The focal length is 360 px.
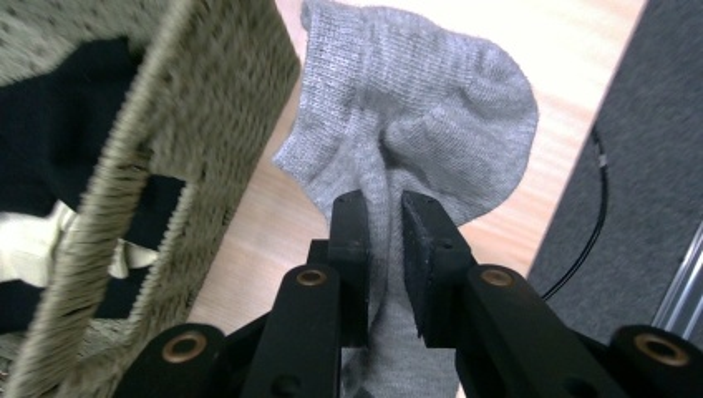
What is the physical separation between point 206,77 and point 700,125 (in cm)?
120.2

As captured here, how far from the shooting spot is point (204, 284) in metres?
0.23

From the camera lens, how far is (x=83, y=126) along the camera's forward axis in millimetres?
195

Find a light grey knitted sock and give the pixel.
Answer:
(431, 106)

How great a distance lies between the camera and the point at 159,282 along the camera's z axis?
0.17 metres

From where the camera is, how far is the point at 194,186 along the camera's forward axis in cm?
16.0

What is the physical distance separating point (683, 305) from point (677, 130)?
0.44 metres

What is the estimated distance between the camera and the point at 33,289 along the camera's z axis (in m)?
0.21

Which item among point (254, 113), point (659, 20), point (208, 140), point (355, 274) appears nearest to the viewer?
point (355, 274)

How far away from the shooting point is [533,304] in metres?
0.06

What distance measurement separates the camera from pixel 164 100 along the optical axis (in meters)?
0.12

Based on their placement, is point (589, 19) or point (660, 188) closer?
point (589, 19)

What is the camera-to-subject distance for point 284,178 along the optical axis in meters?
0.23

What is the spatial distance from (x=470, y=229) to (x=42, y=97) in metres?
0.26

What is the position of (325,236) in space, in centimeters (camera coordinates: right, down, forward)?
(-1.5, 2.3, 22.7)

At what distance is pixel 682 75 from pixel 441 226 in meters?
1.18

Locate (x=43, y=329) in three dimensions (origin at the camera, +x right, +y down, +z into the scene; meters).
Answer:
(-0.095, 0.040, 0.111)

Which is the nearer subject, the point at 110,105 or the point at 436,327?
the point at 436,327
